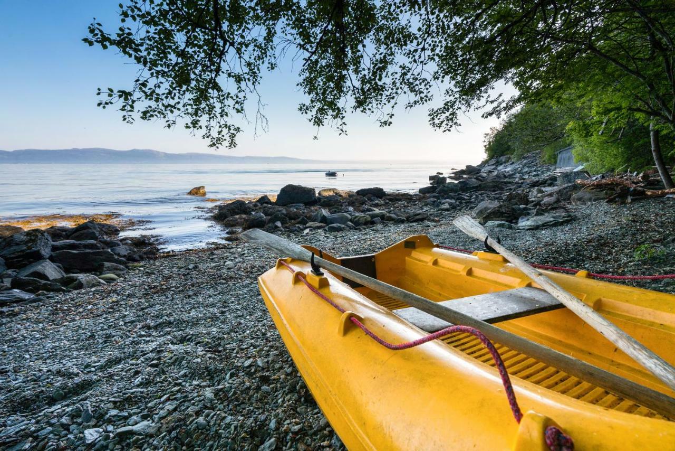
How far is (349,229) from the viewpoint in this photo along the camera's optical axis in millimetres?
12836

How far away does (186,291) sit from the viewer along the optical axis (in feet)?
20.8

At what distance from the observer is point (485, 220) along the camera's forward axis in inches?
457

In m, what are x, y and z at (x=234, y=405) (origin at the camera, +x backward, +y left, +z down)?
(-2.86, 0.99, 1.74)

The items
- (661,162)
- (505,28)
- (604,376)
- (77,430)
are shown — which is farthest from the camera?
(661,162)

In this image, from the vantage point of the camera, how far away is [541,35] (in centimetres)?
575

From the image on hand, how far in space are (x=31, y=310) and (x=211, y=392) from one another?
5.33 metres

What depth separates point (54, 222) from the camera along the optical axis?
17797mm

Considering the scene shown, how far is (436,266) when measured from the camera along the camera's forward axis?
4363 mm

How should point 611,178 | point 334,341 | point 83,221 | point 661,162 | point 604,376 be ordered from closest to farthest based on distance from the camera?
point 604,376
point 334,341
point 661,162
point 611,178
point 83,221

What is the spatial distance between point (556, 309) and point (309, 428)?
8.23 feet

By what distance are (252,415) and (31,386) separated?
8.98 feet

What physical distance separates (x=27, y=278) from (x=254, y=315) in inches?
256

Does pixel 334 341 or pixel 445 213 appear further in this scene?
pixel 445 213

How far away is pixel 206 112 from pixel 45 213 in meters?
22.8

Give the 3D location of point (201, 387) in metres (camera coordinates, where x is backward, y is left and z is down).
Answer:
(-3.15, 1.45, 1.72)

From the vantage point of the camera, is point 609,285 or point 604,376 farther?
point 609,285

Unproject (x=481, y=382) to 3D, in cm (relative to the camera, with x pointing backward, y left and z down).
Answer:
(-147, -72, 78)

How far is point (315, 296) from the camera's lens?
2955 millimetres

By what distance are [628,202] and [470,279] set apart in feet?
30.3

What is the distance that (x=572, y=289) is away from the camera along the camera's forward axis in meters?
2.86

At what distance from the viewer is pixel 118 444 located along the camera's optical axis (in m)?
2.52

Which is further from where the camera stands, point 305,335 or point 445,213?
point 445,213
